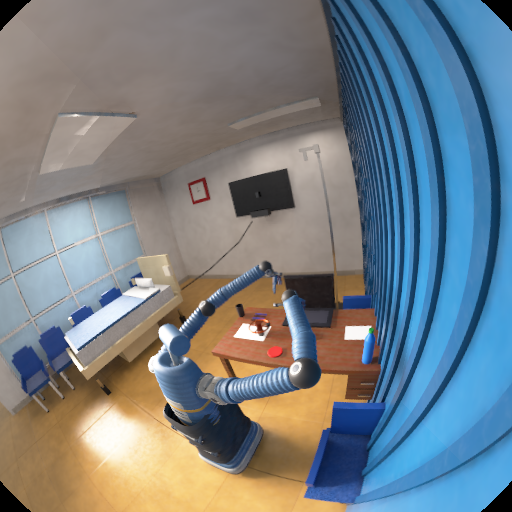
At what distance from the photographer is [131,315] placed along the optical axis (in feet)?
8.329

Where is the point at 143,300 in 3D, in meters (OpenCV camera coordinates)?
(-1.735, 0.686, 2.792)

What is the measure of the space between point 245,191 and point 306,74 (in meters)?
2.732

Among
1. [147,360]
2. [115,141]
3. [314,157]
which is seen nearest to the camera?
[115,141]

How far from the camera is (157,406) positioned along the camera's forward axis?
1.764 meters

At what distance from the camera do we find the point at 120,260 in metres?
3.783

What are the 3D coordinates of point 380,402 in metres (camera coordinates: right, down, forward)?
(0.658, 0.775, 0.749)

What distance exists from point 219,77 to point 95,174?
2.649m

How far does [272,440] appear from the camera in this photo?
128.5cm

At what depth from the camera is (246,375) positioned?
2.132m

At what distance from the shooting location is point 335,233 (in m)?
3.652

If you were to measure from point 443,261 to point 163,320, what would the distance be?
428.7cm

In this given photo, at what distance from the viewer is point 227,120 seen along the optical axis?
2.349 m

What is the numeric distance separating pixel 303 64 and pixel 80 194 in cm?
430.2

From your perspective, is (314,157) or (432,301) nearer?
(432,301)

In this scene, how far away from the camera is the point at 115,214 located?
368.3 centimetres

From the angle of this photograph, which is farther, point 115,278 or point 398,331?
point 115,278

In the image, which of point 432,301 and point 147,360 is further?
point 147,360

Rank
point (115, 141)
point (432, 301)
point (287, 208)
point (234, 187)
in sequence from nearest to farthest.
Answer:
point (432, 301)
point (115, 141)
point (287, 208)
point (234, 187)

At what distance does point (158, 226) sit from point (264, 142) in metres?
3.296

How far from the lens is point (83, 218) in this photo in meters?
2.992

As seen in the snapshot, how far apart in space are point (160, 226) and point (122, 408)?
426.2 centimetres

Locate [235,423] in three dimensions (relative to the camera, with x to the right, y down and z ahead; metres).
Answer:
(-0.144, 1.178, 1.104)
